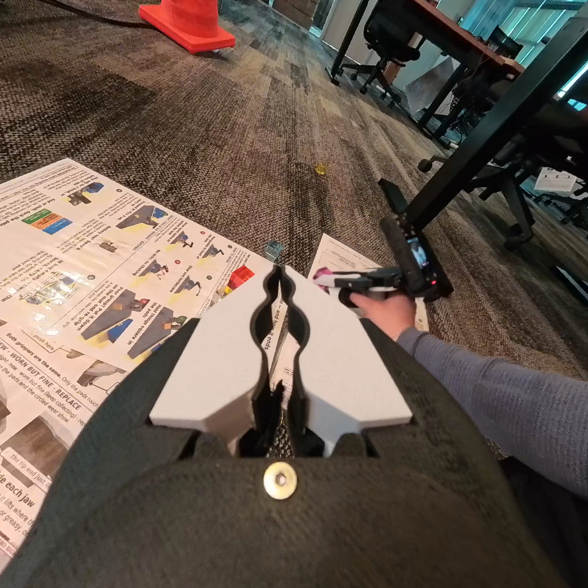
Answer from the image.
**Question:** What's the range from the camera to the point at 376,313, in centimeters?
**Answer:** 39.9 cm

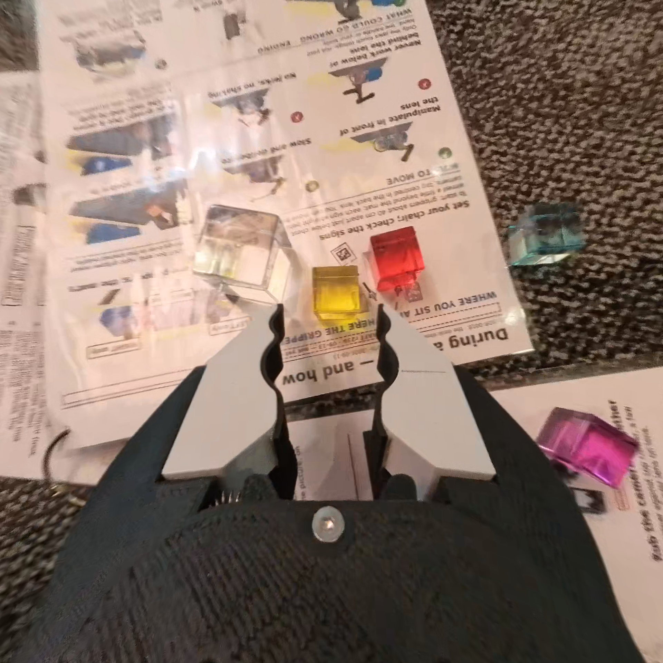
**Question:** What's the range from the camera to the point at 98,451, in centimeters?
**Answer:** 16.6 cm

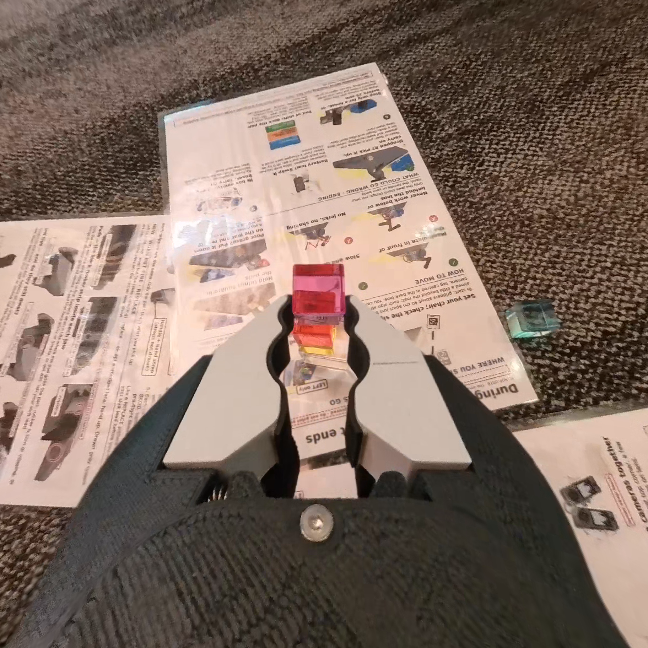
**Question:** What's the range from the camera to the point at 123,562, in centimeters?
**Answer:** 4.5 cm

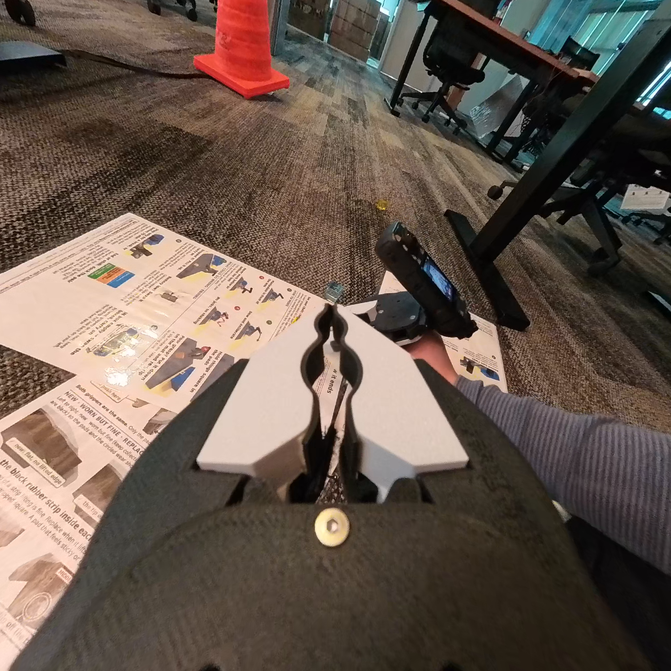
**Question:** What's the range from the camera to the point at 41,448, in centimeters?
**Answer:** 24.9 cm

